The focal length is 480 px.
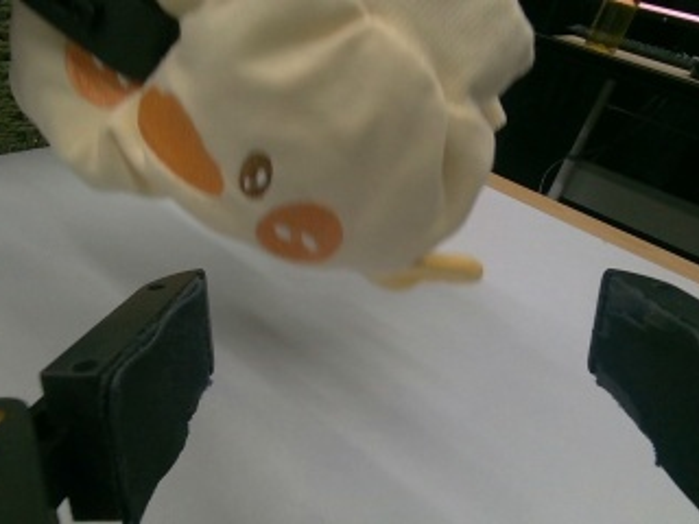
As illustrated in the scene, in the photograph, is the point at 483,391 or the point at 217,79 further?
the point at 483,391

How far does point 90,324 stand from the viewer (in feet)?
0.700

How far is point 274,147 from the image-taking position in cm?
12.5

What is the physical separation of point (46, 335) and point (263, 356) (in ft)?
0.298

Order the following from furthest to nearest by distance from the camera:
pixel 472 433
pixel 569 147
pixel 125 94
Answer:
pixel 569 147
pixel 472 433
pixel 125 94

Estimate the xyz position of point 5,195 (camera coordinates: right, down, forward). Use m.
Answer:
(-0.198, -0.039, 0.277)

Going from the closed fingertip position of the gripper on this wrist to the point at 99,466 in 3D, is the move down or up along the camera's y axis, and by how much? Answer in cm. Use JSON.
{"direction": "down", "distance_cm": 2.0}

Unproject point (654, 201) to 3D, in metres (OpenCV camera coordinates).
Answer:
(1.011, -0.200, 1.541)

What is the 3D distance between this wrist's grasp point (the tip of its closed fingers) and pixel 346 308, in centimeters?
14.6

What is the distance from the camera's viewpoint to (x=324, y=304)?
256 mm

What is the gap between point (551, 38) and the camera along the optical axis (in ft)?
3.434

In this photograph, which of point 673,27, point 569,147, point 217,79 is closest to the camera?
point 217,79

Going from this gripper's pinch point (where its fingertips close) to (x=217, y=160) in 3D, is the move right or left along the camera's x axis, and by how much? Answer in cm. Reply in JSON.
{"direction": "left", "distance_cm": 4.7}

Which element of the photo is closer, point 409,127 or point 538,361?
point 409,127

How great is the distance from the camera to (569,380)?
0.808ft

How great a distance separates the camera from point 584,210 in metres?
1.672

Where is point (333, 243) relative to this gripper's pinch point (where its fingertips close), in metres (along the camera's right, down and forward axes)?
(-0.016, -0.012, 0.025)

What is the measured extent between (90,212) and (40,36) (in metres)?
0.152

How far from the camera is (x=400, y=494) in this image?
17.5cm

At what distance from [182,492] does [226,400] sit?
0.040 meters

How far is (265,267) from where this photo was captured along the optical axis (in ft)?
0.893

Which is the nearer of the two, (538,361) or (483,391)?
(483,391)

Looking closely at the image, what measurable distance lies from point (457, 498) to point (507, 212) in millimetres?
279

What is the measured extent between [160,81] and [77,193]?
203 mm

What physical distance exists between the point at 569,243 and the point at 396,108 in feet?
1.026

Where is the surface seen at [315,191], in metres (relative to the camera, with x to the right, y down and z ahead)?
(-0.009, -0.019, 0.129)

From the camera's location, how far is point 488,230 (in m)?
0.371
